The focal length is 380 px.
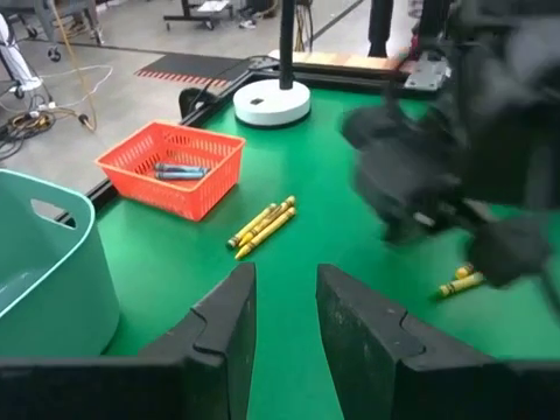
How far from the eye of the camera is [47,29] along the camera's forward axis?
359.3 centimetres

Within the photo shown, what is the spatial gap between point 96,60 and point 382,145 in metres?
4.049

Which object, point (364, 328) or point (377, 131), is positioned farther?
point (377, 131)

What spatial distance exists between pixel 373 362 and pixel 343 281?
0.084ft

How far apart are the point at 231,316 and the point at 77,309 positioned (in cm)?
23.4

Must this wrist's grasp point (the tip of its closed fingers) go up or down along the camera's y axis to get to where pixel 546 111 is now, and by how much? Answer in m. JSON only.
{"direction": "up", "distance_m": 0.062}

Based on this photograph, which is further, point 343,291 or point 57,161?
point 57,161

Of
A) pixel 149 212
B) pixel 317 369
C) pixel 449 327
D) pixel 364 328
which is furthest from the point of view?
pixel 149 212

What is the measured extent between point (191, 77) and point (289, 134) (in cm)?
274.4

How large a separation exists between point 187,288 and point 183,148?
0.220 metres

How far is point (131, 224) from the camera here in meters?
0.431

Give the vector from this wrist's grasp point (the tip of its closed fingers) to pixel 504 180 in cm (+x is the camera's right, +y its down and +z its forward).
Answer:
(11.0, -3.5, 8.7)

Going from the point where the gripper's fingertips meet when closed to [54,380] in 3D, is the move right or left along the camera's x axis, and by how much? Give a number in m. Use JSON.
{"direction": "left", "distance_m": 0.023}

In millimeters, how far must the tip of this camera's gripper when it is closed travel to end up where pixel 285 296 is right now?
241

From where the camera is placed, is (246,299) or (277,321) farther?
(277,321)

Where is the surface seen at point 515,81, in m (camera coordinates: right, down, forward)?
(0.102, -0.056, 0.171)

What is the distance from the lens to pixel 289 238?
0.400m

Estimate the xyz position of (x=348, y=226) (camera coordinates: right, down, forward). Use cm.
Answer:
(7.2, 1.8, 41.0)

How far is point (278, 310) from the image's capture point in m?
0.333

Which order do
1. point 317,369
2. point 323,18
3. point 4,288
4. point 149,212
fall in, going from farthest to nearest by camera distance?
point 323,18, point 149,212, point 4,288, point 317,369

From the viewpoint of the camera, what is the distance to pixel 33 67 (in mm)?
3511

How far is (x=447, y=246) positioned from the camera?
14.96 inches

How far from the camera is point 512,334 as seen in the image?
0.306m

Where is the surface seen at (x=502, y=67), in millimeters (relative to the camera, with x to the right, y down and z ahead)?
(101, -65, 179)

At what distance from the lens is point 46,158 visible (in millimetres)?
2245

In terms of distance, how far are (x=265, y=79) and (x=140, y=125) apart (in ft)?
6.587

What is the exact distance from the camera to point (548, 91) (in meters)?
0.167
